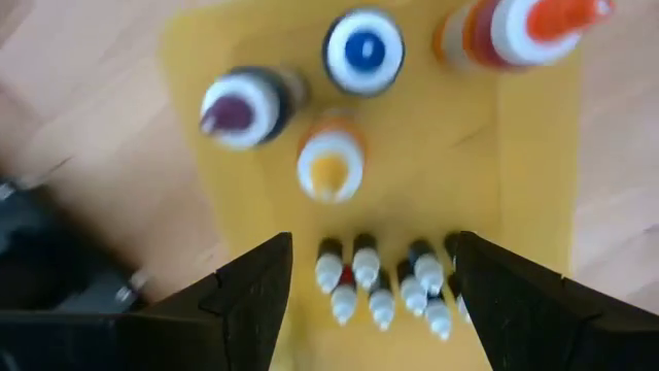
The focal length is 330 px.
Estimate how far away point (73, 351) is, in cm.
3.6
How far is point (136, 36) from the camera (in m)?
0.21
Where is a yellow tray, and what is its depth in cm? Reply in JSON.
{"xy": [470, 134], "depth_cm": 22.2}
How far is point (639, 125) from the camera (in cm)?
21.7
